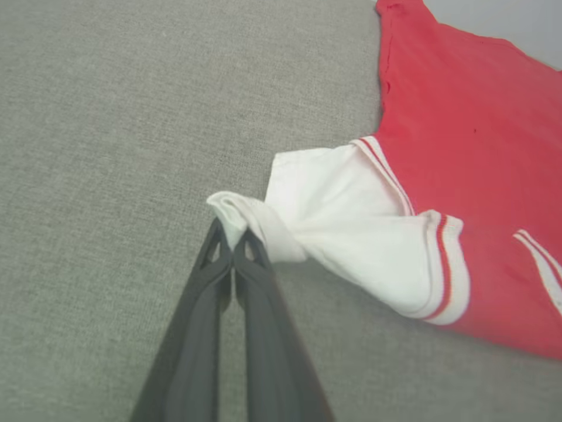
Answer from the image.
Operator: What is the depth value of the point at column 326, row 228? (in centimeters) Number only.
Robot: 15.0
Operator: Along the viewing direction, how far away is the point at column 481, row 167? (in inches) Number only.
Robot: 8.9
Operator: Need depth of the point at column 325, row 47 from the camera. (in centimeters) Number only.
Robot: 25.5
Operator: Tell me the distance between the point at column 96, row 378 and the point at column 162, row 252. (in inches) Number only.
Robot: 2.4
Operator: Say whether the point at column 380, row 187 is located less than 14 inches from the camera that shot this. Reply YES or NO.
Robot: YES
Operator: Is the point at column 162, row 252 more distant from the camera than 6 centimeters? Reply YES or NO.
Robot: YES
